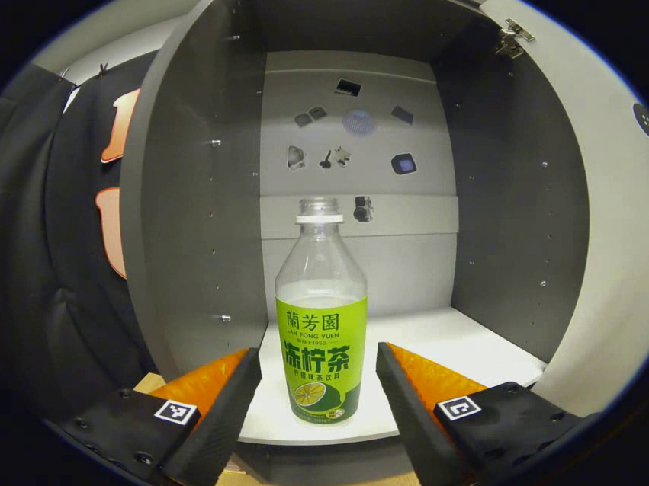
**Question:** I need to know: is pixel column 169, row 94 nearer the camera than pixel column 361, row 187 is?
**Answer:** yes

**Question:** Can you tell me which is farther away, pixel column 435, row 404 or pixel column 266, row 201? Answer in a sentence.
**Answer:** Pixel column 266, row 201 is further away.

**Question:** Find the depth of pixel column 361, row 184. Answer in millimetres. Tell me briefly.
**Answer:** Around 403mm.

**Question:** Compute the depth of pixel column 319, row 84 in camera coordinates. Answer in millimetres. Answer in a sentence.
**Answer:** I'd estimate 384mm.

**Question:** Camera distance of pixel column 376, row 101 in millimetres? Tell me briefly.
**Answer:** Depth: 395mm.

